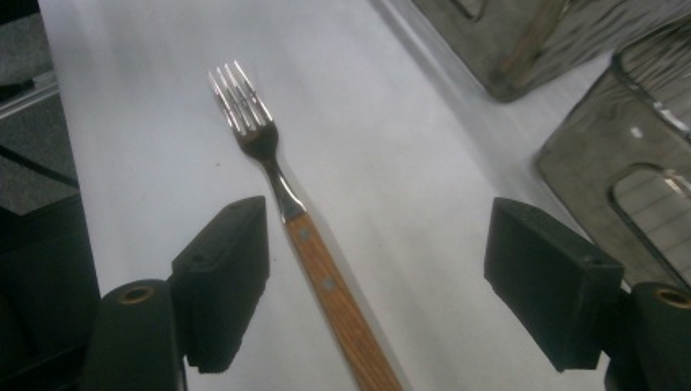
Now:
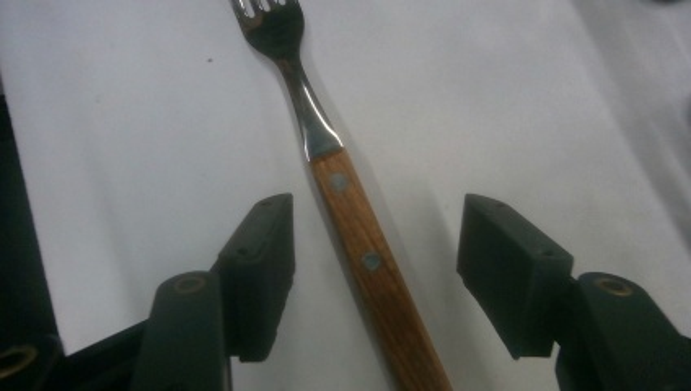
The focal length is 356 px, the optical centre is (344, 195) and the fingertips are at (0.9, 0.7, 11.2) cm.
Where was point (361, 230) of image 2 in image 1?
[320, 264]
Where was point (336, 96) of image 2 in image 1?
[302, 181]
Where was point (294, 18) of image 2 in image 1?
[272, 133]
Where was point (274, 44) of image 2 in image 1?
[260, 151]
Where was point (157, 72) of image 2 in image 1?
[182, 175]
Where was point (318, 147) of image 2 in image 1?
[290, 213]
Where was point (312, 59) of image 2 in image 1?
[284, 158]
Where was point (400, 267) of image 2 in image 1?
[348, 286]
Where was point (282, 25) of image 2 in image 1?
[264, 138]
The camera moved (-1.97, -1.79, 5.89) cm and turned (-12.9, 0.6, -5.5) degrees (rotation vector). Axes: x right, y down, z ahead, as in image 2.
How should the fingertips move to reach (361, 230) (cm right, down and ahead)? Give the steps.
Match in image 1: (320, 264)
Lens distortion: small
With the camera's turn undone = (320, 264) rotated by (12.9, -0.6, 5.5) degrees = (314, 180)
Disparity in y = 180 − 230 = -50 px
Pixels from centre = 180 − 195 = -15 px
Depth = (focal length × move down − pixels from centre × move ahead) ÷ disparity = (356 × (-1.79) − (-15) × 5.89) ÷ (-50) = (-637.24 − (-88.35)) ÷ (-50) = -548.89 ÷ (-50) = 11.0 cm
Right of the camera = (x − centre x) × depth ÷ focal length = (361 − 344) × 11.0 ÷ 356 = 0.5 cm
Down from the camera = (y − centre y) × depth ÷ focal length = (230 − 195) × 11.0 ÷ 356 = 1.1 cm
From the fingertips = (right, down, depth) − fingertips = (0.5, 1.1, 11.0) − (0.9, 0.7, 11.2) = (-0.4, 0.4, -0.2) cm
Between the fingers? yes
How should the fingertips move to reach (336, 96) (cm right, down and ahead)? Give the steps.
Match in image 1: (302, 181)
Lens distortion: small
With the camera's turn undone = (302, 181) rotated by (12.9, -0.6, 5.5) degrees = (302, 94)
Disparity in x = 302 − 336 = -34 px
Pixels from centre = 302 − 344 = -42 px
Depth = (focal length × move right − pixels from centre × move ahead) ÷ disparity = (356 × (-1.97) − (-42) × 5.89) ÷ (-34) = (-701.32 − (-247.38)) ÷ (-34) = -453.94 ÷ (-34) = 13.4 cm
Right of the camera = (x − centre x) × depth ÷ focal length = (336 − 344) × 13.4 ÷ 356 = -0.3 cm
Down from the camera = (y − centre y) × depth ÷ focal length = (96 − 195) × 13.4 ÷ 356 = -3.7 cm
From the fingertips = (right, down, depth) − fingertips = (-0.3, -3.7, 13.4) − (0.9, 0.7, 11.2) = (-1.2, -4.4, 2.2) cm
Between the fingers? no
